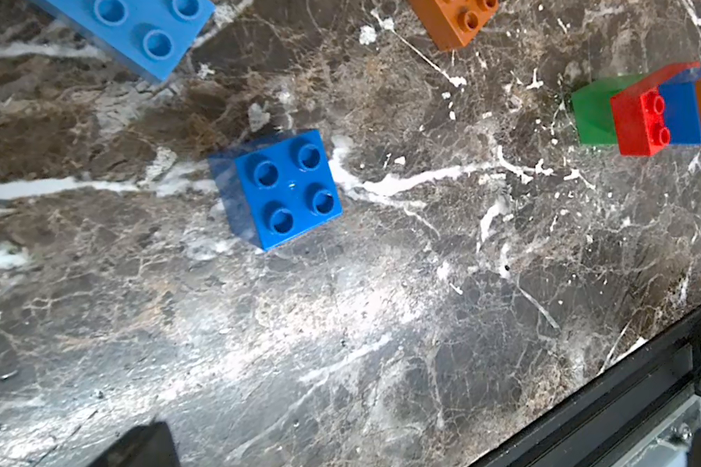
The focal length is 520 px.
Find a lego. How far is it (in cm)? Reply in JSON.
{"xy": [280, 188], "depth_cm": 18.1}
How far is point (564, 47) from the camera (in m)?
0.324
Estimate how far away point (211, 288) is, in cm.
20.6
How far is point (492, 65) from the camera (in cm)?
29.0
